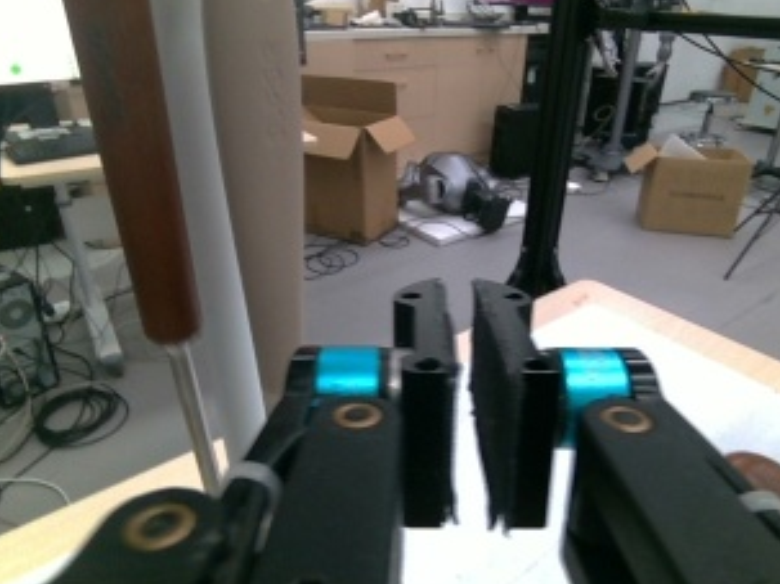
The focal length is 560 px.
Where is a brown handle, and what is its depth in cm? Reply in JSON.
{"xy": [135, 173], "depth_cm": 13.6}
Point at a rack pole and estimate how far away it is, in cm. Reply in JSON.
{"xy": [196, 186], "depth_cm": 17.7}
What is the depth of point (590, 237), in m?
2.685
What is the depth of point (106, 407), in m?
1.539
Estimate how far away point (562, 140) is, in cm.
150.8
